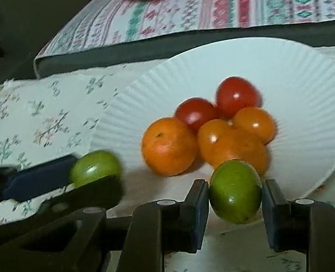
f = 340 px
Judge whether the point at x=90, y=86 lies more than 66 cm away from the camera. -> No
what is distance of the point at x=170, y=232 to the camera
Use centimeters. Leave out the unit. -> 9.7
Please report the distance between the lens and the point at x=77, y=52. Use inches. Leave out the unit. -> 18.3
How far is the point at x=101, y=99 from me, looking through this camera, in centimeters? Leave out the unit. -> 39.9
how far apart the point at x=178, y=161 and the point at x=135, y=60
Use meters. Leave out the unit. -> 0.231
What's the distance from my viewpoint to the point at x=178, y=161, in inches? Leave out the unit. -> 9.7
